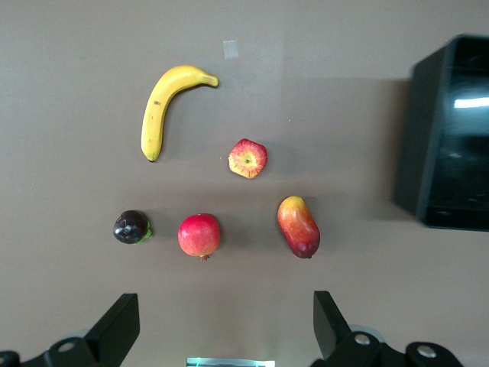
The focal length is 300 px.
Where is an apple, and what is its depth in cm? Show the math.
Position in the image: (248, 158)
Edges: (231, 150), (264, 167)
Apparent size = √((264 - 231)² + (167 - 150)²) = 37 px
Actual size ≈ 6.1 cm
Distance from the camera = focal length × actual size / apparent size = 300 × 6.1 / 37 = 49.5 cm
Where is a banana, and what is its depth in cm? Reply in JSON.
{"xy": [162, 107], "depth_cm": 50.6}
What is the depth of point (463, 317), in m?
0.616
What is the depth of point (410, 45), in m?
0.504
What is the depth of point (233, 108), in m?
0.534
